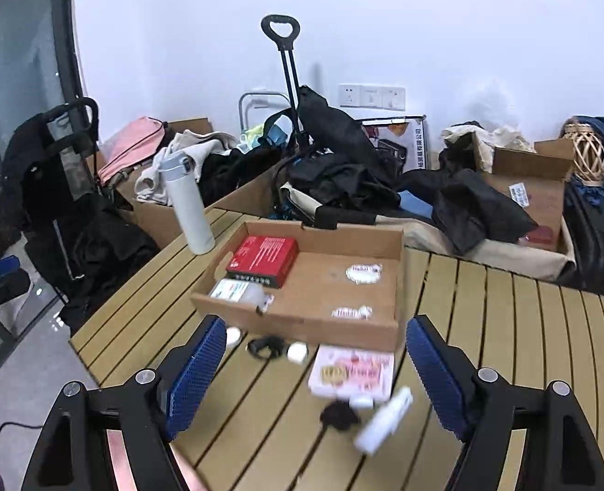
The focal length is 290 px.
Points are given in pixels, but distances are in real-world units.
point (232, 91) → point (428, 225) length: 1063 millimeters
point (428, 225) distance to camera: 546 millimeters
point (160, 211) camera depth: 833 millimeters
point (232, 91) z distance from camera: 1141 millimeters
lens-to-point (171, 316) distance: 473 millimeters
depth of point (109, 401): 61 millimeters
